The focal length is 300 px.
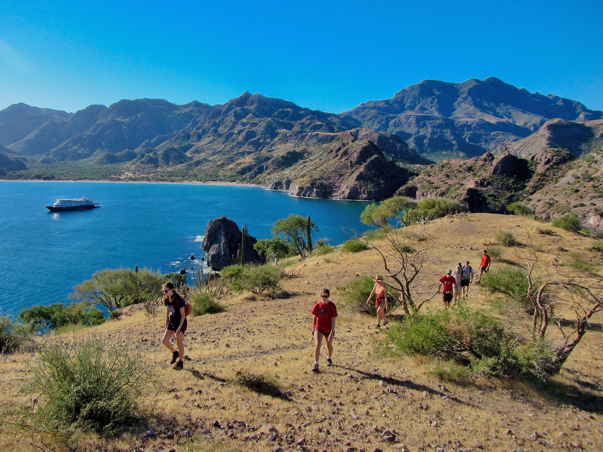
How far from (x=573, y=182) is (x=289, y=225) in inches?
2530

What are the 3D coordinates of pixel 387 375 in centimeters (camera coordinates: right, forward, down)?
(163, 581, 285)

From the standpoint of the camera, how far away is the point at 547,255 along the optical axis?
17768 mm

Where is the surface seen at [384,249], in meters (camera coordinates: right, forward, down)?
(5.47, 20.41, 1.60)

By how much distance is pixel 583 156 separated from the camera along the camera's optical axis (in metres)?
75.1

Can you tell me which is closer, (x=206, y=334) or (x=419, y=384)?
(x=419, y=384)

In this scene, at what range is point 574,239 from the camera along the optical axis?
68.9 feet

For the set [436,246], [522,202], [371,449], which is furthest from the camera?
[522,202]

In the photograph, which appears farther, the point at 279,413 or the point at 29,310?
the point at 29,310

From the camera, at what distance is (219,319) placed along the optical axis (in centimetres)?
1109

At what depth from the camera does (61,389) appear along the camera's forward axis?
359 centimetres

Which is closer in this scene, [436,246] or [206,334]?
[206,334]

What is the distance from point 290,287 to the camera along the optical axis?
16.1 metres

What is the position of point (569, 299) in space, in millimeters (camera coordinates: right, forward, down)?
(9279, 10834, 2580)

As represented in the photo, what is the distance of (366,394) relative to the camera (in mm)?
5124

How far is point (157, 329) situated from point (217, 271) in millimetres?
28480

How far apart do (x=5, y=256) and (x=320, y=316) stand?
2196 inches

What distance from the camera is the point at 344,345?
750 cm

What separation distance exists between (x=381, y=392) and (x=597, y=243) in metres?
21.9

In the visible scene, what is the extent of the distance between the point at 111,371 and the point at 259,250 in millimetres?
32707

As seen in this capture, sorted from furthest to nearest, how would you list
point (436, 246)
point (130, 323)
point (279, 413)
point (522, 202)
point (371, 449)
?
1. point (522, 202)
2. point (436, 246)
3. point (130, 323)
4. point (279, 413)
5. point (371, 449)

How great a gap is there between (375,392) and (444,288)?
18.8ft

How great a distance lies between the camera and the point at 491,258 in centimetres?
1765
